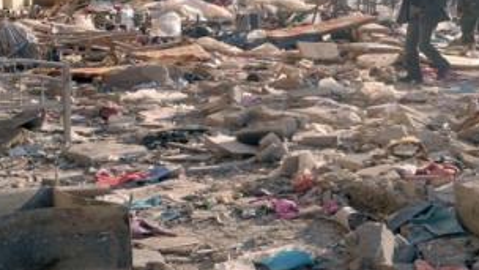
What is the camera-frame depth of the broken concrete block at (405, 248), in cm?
420.7
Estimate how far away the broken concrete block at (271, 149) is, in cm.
661.5
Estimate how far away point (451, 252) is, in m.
4.25
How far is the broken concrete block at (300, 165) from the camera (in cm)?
604.3
